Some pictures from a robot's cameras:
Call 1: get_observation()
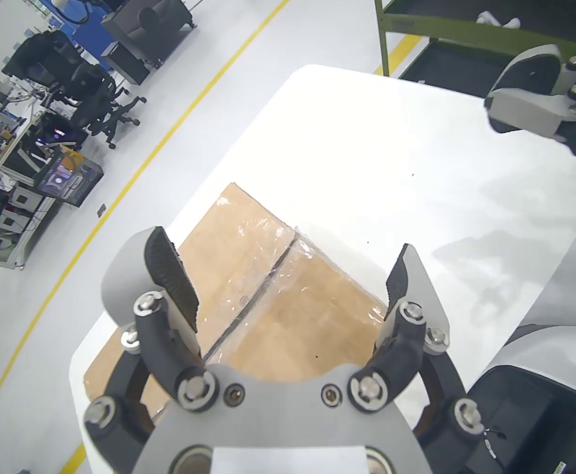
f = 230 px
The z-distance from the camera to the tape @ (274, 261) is 7.9 inches.
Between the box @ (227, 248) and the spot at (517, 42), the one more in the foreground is the box @ (227, 248).
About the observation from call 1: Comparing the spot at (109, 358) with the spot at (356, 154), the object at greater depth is the spot at (356, 154).
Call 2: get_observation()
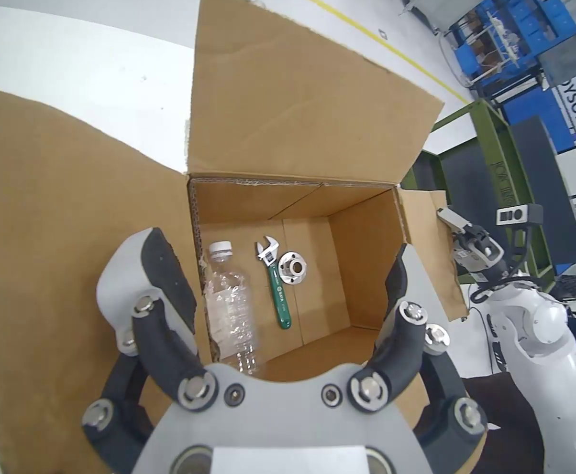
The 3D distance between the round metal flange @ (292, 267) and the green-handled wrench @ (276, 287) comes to 1.6 inches.
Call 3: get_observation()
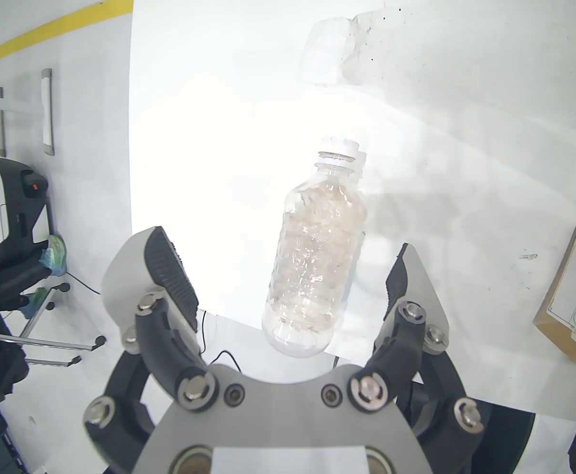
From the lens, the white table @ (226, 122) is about 8.9 inches away.
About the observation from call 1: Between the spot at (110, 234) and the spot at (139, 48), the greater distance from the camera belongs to the spot at (139, 48).
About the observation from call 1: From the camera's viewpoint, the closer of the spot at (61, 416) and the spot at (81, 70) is the spot at (61, 416).
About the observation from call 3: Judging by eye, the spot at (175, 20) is 8.7 inches from the camera.
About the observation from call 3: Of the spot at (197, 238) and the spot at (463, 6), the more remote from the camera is the spot at (197, 238).
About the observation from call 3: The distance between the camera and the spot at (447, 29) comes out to 6.1 inches.
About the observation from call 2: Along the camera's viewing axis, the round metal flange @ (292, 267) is 15.1 inches out.
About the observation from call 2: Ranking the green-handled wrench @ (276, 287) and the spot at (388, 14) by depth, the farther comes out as the spot at (388, 14).
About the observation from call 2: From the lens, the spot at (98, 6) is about 33.4 inches away.
